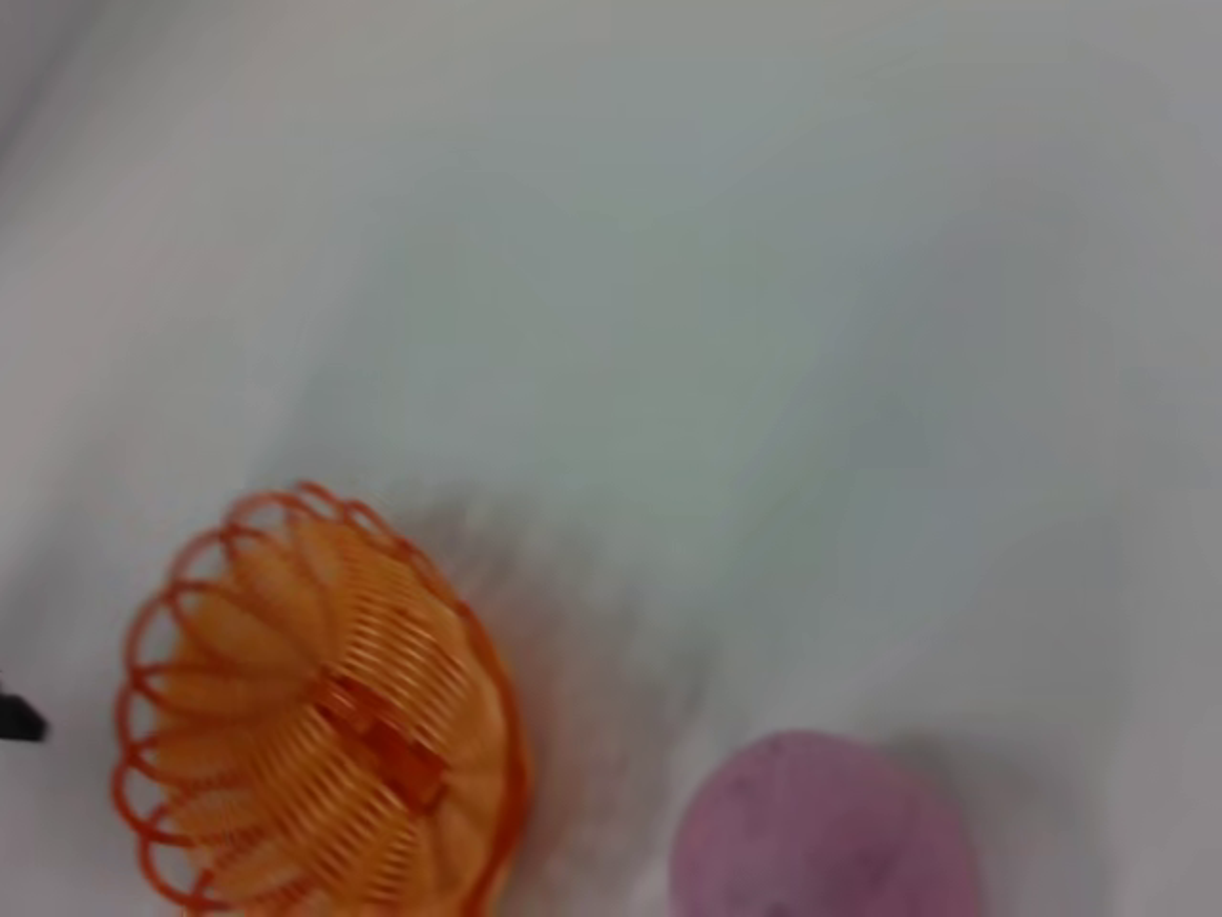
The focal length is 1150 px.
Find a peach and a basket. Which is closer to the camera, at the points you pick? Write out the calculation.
Peach: at (823, 843), depth ~ 23.3 cm
Basket: at (314, 719), depth ~ 37.3 cm
Depths: 23.3 < 37.3
Closer to the camera: peach
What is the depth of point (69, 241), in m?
0.633
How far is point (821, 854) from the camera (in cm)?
23.2
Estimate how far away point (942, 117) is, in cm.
35.0
